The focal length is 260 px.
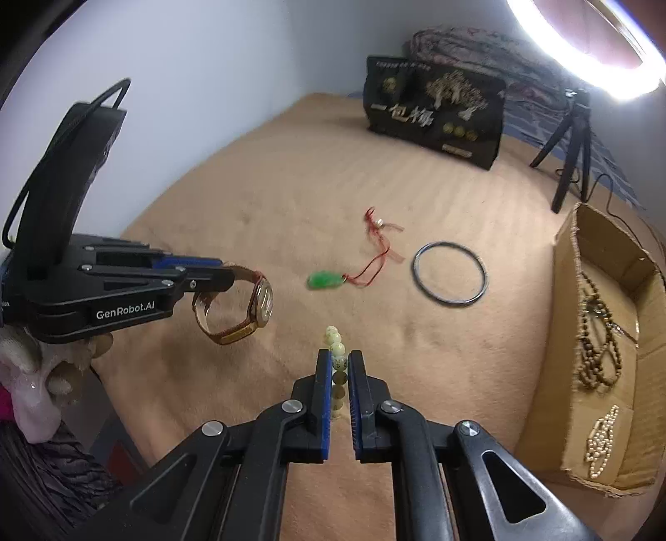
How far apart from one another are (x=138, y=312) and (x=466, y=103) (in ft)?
1.40

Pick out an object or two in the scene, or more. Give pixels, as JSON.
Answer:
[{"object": "open cardboard box", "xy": [566, 333]}, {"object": "red cord", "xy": [369, 276]}, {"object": "pale bead bracelet", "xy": [338, 353]}, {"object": "dark bead necklace", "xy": [595, 341]}, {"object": "thin black bangle", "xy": [449, 274]}]

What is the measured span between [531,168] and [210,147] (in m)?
0.62

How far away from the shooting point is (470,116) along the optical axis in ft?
0.88

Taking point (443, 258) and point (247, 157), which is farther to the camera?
point (247, 157)

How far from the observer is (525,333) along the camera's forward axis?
6.68 inches

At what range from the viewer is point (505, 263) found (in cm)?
21.0

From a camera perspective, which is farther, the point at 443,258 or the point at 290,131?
the point at 290,131

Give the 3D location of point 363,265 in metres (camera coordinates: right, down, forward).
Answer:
(0.025, -0.021, 0.228)

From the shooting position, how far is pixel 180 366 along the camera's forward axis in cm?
19.3

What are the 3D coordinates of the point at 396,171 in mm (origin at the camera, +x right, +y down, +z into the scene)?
(81, -158, 310)

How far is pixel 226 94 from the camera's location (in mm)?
379

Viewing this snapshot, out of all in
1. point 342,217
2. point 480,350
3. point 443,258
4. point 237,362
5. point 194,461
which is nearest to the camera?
point 194,461

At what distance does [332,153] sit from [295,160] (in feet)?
0.19

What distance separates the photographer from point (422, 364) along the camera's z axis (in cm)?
17.2

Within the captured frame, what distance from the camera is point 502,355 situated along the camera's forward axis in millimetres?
165

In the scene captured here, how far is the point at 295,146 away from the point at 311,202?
0.18 meters

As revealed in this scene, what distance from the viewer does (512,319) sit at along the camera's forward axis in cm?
17.9
